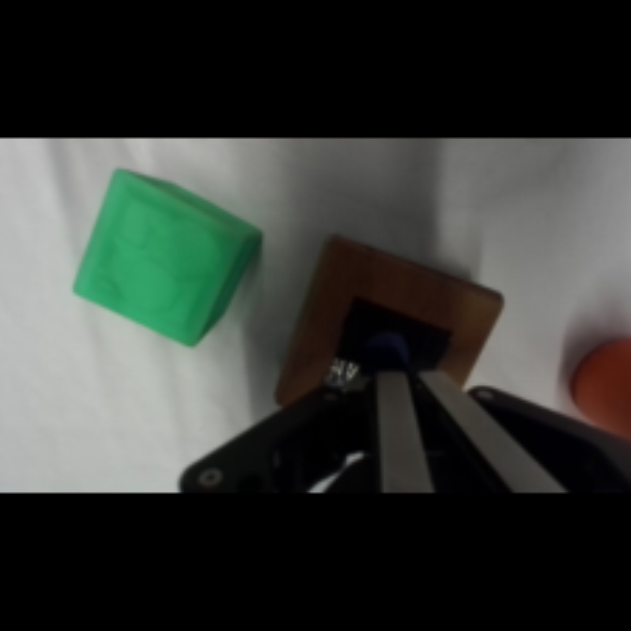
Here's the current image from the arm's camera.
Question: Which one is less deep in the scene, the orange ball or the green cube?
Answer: green cube

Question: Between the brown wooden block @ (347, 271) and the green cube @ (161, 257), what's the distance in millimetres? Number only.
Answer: 79

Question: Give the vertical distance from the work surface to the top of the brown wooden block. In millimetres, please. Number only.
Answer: 39

